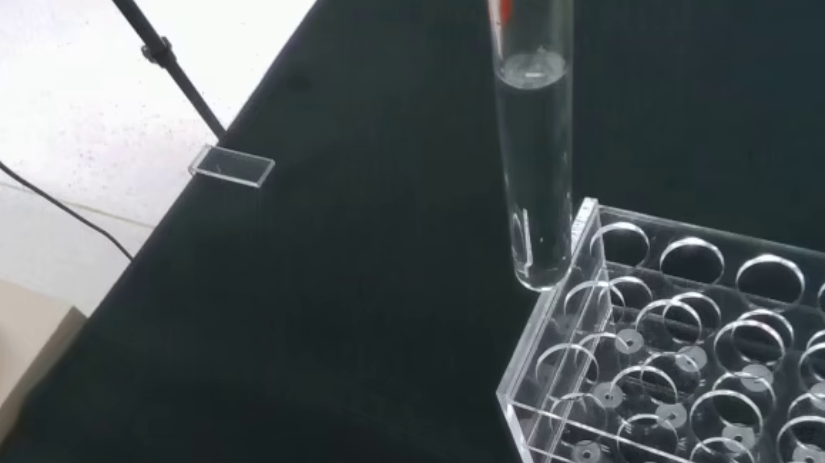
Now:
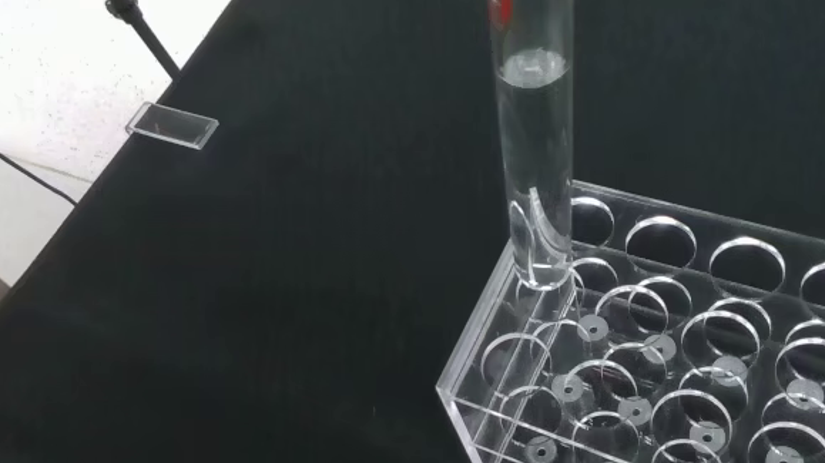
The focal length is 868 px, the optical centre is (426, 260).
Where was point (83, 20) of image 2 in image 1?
[116, 65]
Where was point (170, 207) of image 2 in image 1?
[234, 240]
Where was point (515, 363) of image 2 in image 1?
[561, 372]
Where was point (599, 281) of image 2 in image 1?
[635, 298]
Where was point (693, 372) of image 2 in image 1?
[725, 376]
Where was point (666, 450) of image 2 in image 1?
[703, 446]
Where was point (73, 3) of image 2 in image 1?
[102, 47]
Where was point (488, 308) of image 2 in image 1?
[538, 323]
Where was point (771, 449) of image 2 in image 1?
[797, 445]
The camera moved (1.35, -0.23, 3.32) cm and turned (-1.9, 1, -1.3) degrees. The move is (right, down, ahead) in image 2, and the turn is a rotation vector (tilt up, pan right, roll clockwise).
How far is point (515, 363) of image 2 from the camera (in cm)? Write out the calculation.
Match in image 1: (561, 372)
Lens distortion: small
Corrected for the turn = (561, 372) rotated by (1.9, -1, 1.3) degrees = (543, 345)
Parallax in x = 543 - 515 = 28 px
Pixels from centre = 543 - 426 = 117 px
Depth = (focal length * move right - pixels from centre * move ahead) / parallax = (868 * 1.35 - 117 * 3.32) / 28 = (1171.8 - 388.44) / 28 = 783.36 / 28 = 28.0 cm
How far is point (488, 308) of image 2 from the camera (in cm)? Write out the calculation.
Match in image 1: (538, 323)
Lens distortion: small
Corrected for the turn = (538, 323) rotated by (1.9, -1, 1.3) degrees = (521, 296)
Parallax in x = 521 - 488 = 33 px
Pixels from centre = 521 - 426 = 95 px
Depth = (focal length * move right - pixels from centre * move ahead) / parallax = (868 * 1.35 - 95 * 3.32) / 33 = (1171.8 - 315.4) / 33 = 856.4 / 33 = 26.0 cm
